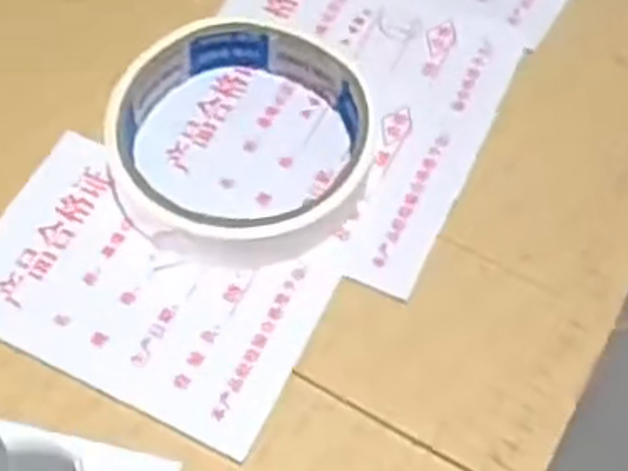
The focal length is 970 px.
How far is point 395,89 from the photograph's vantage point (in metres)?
0.345

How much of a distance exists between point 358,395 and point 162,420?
5.8cm

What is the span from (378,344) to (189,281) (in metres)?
0.062

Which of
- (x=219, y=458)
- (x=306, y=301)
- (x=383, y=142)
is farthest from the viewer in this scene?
(x=383, y=142)

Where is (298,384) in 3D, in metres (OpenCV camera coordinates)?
(-0.005, 0.044, 0.287)

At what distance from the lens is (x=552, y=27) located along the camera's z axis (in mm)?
362

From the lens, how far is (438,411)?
28.8 centimetres

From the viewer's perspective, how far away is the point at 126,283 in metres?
0.301

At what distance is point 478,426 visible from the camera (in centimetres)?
28.7

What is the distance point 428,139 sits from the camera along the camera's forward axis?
0.336m

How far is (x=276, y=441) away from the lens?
27.8 cm

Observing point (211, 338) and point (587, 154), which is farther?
point (587, 154)

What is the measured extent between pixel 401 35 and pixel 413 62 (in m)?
0.012

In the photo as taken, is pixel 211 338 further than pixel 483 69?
No

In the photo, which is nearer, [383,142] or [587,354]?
[587,354]

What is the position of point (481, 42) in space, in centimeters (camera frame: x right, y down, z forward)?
(6.0, -7.0, 35.7)

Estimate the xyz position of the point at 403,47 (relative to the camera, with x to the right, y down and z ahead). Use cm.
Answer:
(3.2, -6.8, 35.5)

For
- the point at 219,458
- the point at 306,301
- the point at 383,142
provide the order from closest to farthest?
the point at 219,458 → the point at 306,301 → the point at 383,142

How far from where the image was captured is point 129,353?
0.948ft

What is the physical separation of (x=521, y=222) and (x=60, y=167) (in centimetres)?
15.3

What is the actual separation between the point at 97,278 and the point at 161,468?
0.214 ft

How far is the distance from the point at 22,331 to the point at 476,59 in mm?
184

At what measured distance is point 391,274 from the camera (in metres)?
0.307
